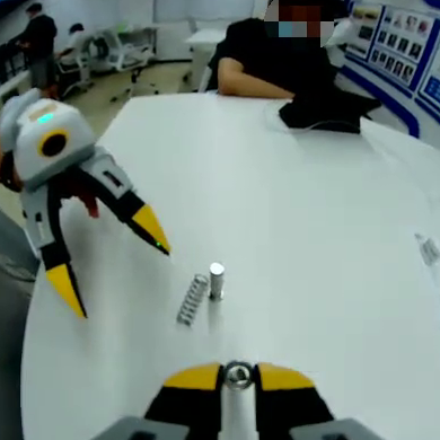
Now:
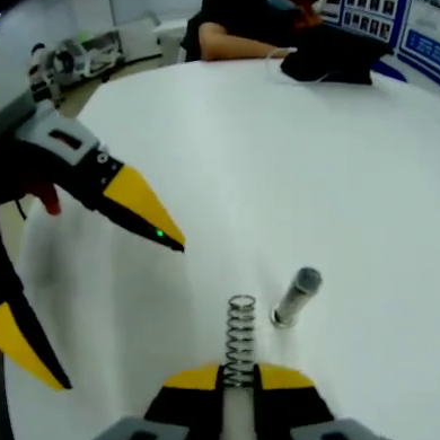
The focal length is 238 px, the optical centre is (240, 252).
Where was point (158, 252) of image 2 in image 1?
[154, 248]
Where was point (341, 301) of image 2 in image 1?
[256, 298]
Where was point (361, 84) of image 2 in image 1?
[350, 133]
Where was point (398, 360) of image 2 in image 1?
[291, 345]
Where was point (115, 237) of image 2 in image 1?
[129, 234]
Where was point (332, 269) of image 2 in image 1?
[256, 277]
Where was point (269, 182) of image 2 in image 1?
[233, 215]
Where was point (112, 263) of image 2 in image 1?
[125, 250]
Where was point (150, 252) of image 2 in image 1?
[150, 247]
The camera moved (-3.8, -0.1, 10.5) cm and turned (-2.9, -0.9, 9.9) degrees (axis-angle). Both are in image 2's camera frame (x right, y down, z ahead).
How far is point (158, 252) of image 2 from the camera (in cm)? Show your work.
In image 1: (154, 248)
Lens distortion: small
Corrected for the turn = (154, 248) rotated by (2.9, 0.9, -9.9) degrees = (158, 251)
Parallax in y = 251 − 252 = -1 px, too small to triangulate
Depth by eye ≈ 16.1 cm
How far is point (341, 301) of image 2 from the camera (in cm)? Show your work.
In image 1: (256, 298)
Lens distortion: too large to triangulate
Depth by eye ≈ 14.5 cm
